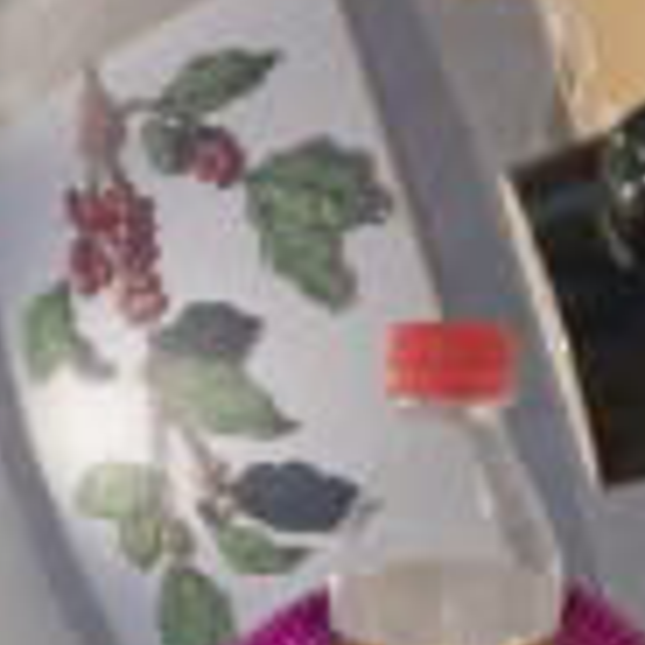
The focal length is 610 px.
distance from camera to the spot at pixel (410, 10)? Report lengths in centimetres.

approx. 128.4cm

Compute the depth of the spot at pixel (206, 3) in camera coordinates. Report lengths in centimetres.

approx. 140.1cm

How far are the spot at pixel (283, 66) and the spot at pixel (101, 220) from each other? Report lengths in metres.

approx. 0.595m

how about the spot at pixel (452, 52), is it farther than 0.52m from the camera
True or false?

true

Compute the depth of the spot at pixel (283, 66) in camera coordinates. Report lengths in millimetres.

approx. 1340mm

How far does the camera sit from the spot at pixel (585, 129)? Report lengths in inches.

approx. 19.2in

